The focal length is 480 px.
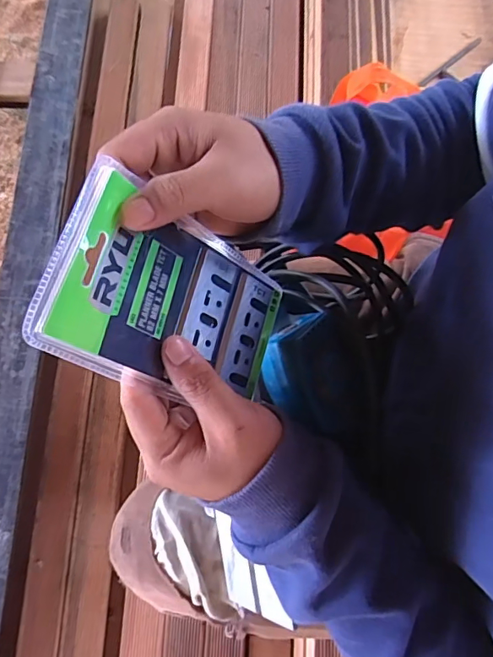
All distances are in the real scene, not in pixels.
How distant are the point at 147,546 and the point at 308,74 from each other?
1017mm

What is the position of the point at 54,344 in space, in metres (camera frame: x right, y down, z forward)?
(-0.090, 0.008, 0.224)

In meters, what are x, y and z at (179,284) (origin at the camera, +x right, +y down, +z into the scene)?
(-0.039, -0.026, 0.278)

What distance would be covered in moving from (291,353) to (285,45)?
1.046 m

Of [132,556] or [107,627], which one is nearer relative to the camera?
[132,556]

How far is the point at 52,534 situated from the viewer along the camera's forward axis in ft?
2.814

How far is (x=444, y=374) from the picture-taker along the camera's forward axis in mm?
348

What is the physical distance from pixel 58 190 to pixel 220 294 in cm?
81.0

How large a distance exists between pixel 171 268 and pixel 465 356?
0.207m

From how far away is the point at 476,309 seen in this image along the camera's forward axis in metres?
0.325

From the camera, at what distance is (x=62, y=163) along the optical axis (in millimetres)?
1002

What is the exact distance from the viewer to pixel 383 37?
855 mm

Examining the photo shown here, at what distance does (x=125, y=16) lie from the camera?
115.8 cm

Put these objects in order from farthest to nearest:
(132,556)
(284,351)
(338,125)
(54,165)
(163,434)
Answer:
(54,165)
(132,556)
(284,351)
(338,125)
(163,434)

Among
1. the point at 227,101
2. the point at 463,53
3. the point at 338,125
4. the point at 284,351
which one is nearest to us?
the point at 338,125

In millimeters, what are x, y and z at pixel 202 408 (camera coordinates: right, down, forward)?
(-24, 43, 259)

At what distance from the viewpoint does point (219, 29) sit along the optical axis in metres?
1.148

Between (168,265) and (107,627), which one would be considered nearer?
(168,265)

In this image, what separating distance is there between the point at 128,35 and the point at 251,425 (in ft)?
3.930

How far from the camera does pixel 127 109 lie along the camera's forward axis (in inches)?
42.75

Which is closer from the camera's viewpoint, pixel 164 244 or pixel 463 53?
pixel 164 244

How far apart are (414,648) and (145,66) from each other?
4.064ft

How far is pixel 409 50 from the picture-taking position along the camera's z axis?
30.89 inches
